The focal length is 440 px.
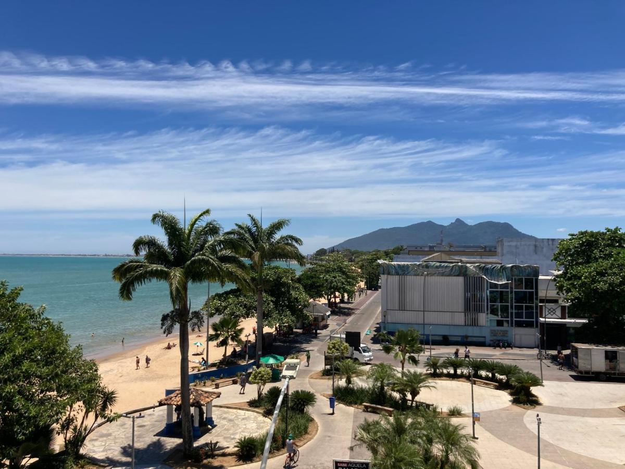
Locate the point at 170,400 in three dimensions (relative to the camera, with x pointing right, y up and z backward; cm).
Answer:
(-647, -755, -1980)

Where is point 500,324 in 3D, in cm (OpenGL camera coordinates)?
(1811, -872, -4206)

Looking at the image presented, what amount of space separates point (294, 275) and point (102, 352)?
25.8 metres

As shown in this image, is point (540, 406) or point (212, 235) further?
point (540, 406)

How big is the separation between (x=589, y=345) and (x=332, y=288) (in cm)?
3360

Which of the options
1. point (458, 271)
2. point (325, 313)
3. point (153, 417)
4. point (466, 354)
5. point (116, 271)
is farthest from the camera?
point (325, 313)

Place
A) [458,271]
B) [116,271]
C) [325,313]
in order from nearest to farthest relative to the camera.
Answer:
[116,271] → [458,271] → [325,313]

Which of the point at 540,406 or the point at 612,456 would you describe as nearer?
the point at 612,456

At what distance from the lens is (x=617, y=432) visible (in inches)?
824

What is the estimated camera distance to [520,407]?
80.4 feet

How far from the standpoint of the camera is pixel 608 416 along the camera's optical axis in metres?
23.4

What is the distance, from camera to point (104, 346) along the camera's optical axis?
53938 mm

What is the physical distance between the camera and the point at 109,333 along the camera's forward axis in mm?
62281

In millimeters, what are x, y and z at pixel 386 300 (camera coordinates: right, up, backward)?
(7600, -6794, -44969)

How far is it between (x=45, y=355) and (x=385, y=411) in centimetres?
1654

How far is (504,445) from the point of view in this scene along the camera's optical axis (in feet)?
63.9

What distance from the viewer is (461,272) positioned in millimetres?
43094

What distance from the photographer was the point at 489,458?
18016mm

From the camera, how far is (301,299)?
128ft

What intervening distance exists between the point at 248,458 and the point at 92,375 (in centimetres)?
699

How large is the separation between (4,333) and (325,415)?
1560cm

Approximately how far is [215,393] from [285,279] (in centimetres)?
1810

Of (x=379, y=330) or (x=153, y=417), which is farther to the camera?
(x=379, y=330)
